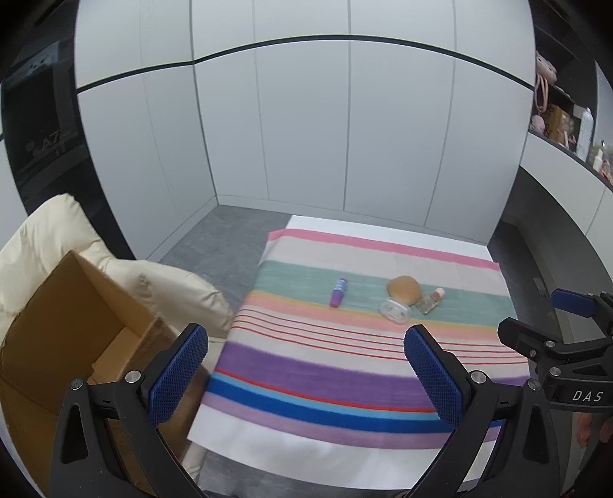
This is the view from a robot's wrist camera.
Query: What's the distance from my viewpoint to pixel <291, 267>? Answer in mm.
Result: 464 mm.
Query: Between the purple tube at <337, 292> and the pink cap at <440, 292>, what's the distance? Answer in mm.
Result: 193 mm.
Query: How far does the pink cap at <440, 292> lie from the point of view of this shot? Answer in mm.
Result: 375 mm.
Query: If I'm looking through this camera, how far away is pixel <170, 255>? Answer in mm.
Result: 1200 mm.
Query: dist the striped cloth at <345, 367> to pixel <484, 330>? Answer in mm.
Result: 279 mm.
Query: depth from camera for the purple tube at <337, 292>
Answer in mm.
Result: 397 mm.
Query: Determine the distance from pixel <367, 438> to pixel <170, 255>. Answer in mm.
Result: 1316 mm.
